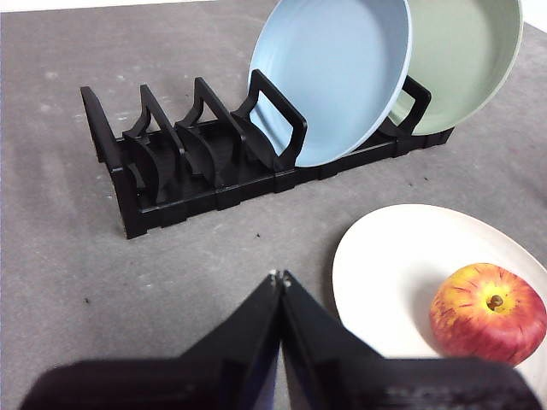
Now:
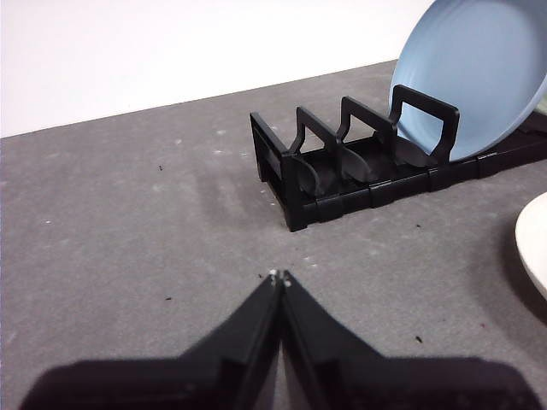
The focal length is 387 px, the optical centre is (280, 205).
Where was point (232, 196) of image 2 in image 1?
[59, 181]
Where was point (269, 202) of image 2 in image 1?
[106, 195]
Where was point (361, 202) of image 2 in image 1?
[207, 203]
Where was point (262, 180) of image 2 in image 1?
[99, 160]
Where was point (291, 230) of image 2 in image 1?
[128, 236]
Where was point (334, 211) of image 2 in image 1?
[177, 216]
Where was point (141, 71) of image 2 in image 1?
out of view
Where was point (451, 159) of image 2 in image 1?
[297, 165]
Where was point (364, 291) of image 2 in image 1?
[196, 317]
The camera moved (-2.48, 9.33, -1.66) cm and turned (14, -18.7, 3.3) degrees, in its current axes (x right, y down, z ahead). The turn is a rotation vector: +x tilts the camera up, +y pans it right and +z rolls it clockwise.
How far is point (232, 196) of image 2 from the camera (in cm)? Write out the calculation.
Match in image 1: (59, 181)
Lens distortion: small
Corrected for the turn = (59, 181) rotated by (-14, 18.7, -3.3) degrees = (204, 283)
Parallax in y = 283 − 196 = 87 px
Pixels from centre = 283 − 205 = 78 px
Depth = (focal length × move down − pixels from centre × move ahead) ÷ parallax = (387 × 9.33 − 78 × (-1.66)) ÷ 87 = (3610.71 − (-129.48)) ÷ 87 = 3740.19 ÷ 87 = 43.0 cm
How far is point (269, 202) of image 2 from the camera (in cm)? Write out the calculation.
Match in image 1: (106, 195)
Lens distortion: small
Corrected for the turn = (106, 195) rotated by (-14, 18.7, -3.3) degrees = (243, 294)
Parallax in y = 294 − 202 = 92 px
Pixels from centre = 294 − 205 = 89 px
Depth = (focal length × move down − pixels from centre × move ahead) ÷ parallax = (387 × 9.33 − 89 × (-1.66)) ÷ 92 = (3610.71 − (-147.74)) ÷ 92 = 3758.45 ÷ 92 = 40.9 cm
